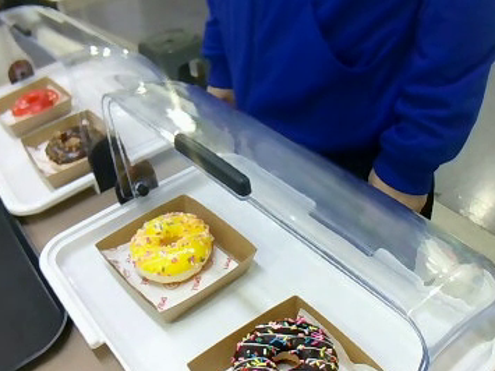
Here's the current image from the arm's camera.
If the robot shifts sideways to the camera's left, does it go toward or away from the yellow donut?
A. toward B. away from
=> A
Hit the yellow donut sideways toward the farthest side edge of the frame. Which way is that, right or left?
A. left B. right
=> B
